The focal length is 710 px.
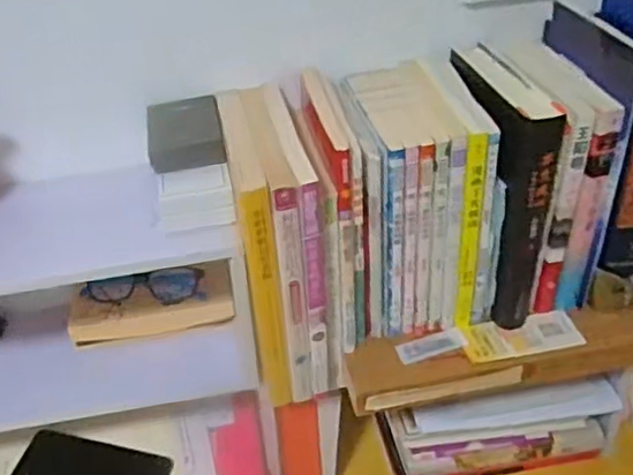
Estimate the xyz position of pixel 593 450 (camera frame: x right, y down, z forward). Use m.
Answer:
(0.296, 0.230, 0.817)

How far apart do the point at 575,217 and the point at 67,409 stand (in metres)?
0.51

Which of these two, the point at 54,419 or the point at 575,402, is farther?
the point at 575,402

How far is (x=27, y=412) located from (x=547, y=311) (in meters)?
0.51

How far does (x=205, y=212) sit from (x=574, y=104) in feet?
1.01

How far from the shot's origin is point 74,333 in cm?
68.7

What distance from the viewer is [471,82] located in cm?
62.0

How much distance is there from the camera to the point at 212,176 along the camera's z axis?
58.3 cm

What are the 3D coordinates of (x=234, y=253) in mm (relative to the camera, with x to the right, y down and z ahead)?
(-69, 13, 587)

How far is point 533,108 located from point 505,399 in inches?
13.52

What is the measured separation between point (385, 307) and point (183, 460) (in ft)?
0.90

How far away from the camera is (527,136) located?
0.56 metres

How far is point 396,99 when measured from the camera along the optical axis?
2.002ft

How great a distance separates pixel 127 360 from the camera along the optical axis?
2.303 ft

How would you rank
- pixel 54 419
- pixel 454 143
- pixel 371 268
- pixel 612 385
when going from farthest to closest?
pixel 612 385, pixel 54 419, pixel 371 268, pixel 454 143

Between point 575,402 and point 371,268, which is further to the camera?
point 575,402

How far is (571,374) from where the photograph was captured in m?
0.66

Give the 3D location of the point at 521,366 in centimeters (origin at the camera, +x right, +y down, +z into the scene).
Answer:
(17.8, 11.2, 65.3)

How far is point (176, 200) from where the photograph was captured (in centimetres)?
57.6

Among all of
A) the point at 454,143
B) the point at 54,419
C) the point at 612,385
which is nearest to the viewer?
the point at 454,143

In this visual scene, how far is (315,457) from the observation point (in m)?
0.76

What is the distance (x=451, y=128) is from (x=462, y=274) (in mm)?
141

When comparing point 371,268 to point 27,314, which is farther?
point 27,314
